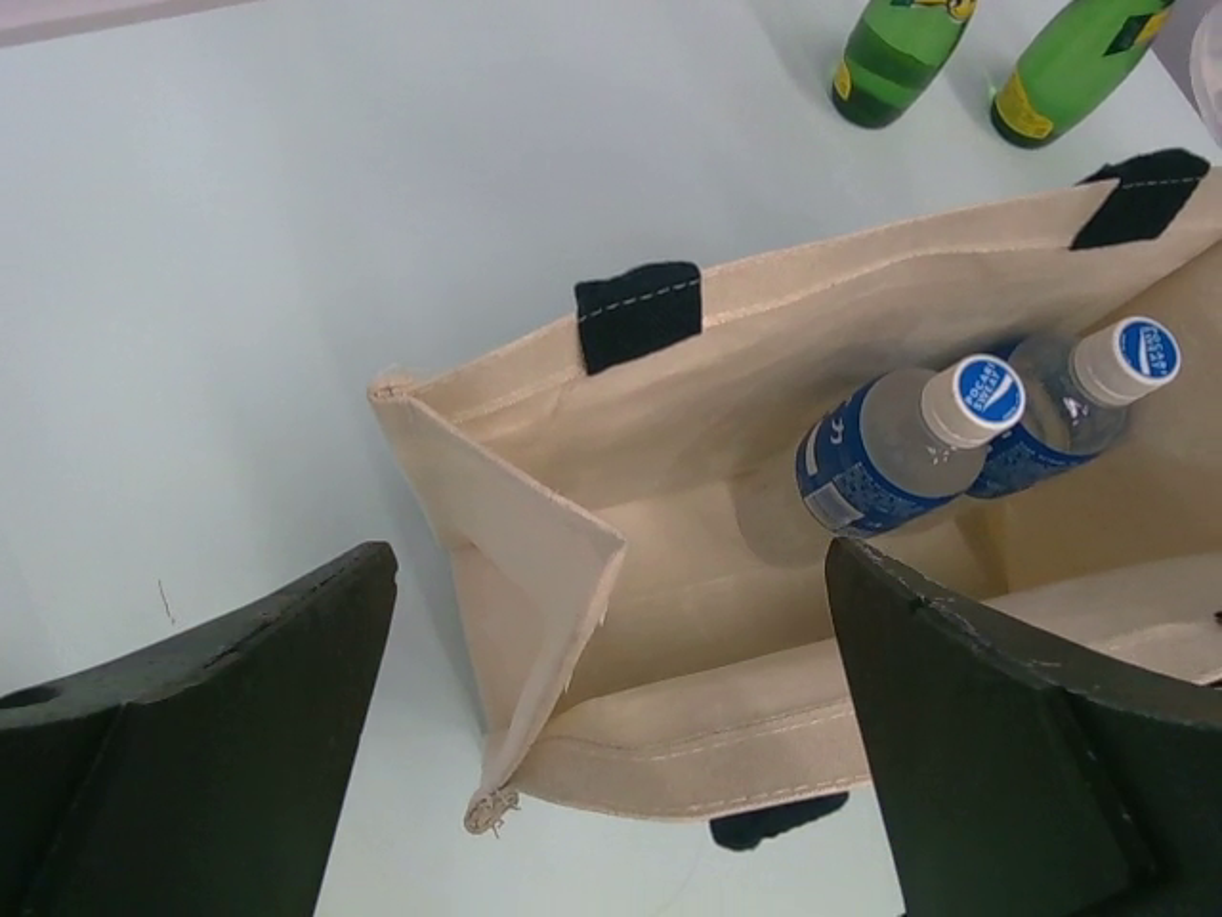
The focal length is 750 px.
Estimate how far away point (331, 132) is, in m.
0.50
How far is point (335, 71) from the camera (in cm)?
51.2
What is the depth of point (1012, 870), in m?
0.08
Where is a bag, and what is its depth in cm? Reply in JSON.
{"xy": [707, 392], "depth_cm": 31.1}
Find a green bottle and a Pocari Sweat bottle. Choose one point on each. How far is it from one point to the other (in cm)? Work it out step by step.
Green bottle: at (1096, 39), depth ≈ 50.1 cm
Pocari Sweat bottle: at (898, 449), depth ≈ 30.7 cm
Offset in the image plane ≈ 35.1 cm
Depth offset = 50.1 − 30.7 = 19.4 cm
Straight-line distance = √(offset in the image plane² + depth offset²) = √(35.1² + 19.4²) = 40.1 cm
